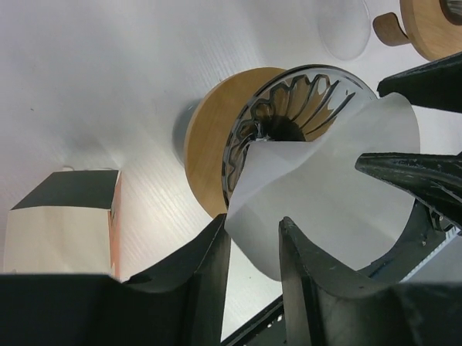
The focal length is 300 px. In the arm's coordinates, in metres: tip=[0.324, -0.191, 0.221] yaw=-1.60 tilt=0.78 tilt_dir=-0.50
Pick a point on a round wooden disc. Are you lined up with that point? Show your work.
Round wooden disc: pixel (215, 115)
Going straight down, the gripper lands at: (253, 224)
Error right in the image ≈ 0.000 m
Error up in the image ≈ 0.055 m
Image right, in the arm's axes = (cos(yaw), sin(yaw)) = (cos(-1.60), sin(-1.60)) = (-0.029, -1.000)
Image up, in the arm's axes = (-sin(yaw), cos(yaw)) = (1.000, -0.029)
Move = error right × image right + error up × image up = 0.000 × (-0.029, -1.000) + 0.055 × (1.000, -0.029) = (0.055, -0.002) m
New position = tip + move = (0.324, -0.191) + (0.055, -0.002) = (0.379, -0.193) m
Distance to move = √(0.055² + (-0.002)²) = 0.055 m
Lined up (within 0.02 m)? 0.055 ≥ 0.02, so no
